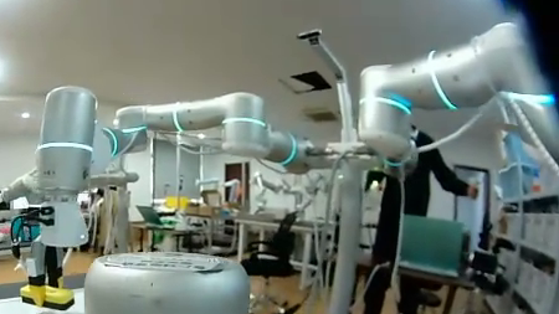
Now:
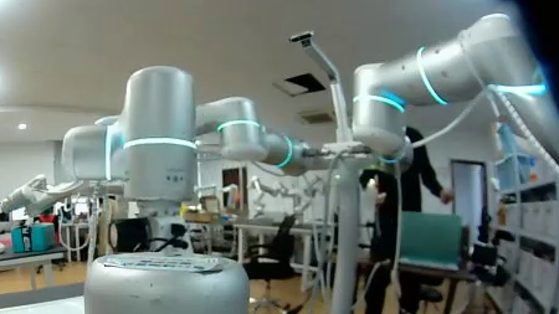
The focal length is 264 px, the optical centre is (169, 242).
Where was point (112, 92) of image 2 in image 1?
[115, 84]
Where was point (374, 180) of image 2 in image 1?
[379, 181]
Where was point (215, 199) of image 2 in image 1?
[217, 193]
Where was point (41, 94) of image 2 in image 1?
[45, 84]
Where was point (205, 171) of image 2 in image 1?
[208, 165]
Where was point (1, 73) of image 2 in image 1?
[5, 63]
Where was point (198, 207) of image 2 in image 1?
[199, 201]
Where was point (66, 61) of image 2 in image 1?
[71, 51]
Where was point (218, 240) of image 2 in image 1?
[218, 234]
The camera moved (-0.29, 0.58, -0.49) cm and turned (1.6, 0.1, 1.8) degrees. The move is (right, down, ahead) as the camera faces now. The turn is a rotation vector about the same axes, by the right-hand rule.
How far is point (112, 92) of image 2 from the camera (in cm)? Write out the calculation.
Same point in image 1: (115, 84)
Lens distortion: too large to triangulate
Estimated depth ≈ 318.2 cm
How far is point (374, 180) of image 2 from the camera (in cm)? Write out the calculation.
Same point in image 1: (379, 181)
Lens distortion: too large to triangulate
Estimated depth ≈ 75.4 cm
